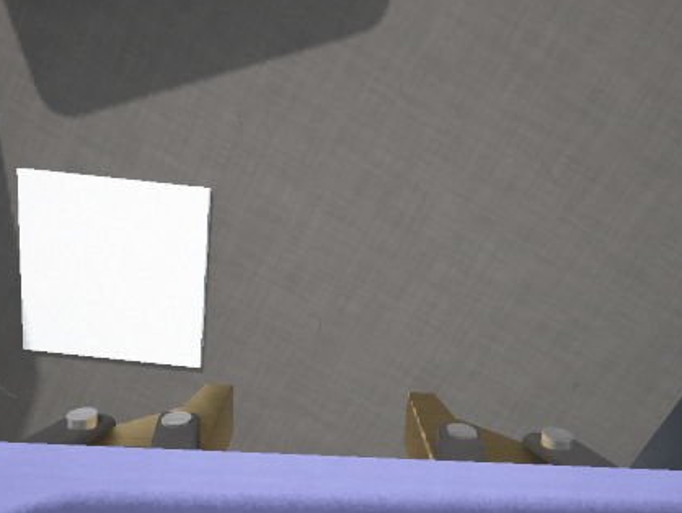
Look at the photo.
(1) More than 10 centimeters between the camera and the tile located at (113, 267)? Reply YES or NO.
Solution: YES
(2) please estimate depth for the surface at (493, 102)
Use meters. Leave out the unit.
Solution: 0.202
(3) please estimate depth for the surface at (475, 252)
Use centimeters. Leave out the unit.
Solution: 21.2
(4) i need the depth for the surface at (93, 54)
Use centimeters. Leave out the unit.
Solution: 19.5
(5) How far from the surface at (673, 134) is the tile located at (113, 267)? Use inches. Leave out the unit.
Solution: 9.0
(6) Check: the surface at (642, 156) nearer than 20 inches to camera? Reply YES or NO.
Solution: YES
